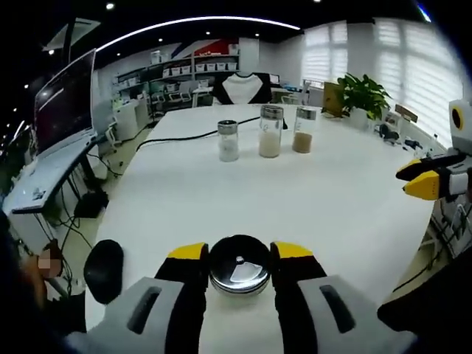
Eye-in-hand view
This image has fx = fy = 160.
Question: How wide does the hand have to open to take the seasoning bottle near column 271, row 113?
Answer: 46 millimetres

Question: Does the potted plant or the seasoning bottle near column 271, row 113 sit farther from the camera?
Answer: the potted plant

